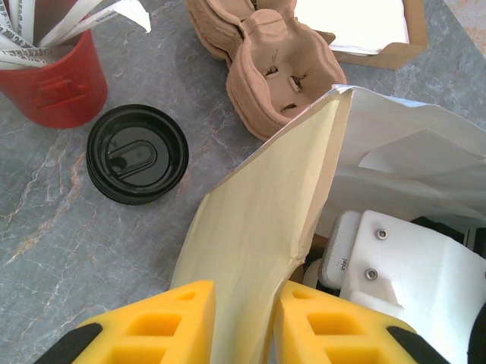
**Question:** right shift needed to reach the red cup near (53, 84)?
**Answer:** no

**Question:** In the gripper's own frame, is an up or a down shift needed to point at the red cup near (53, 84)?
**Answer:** up

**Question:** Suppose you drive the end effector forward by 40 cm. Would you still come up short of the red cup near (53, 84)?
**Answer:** no

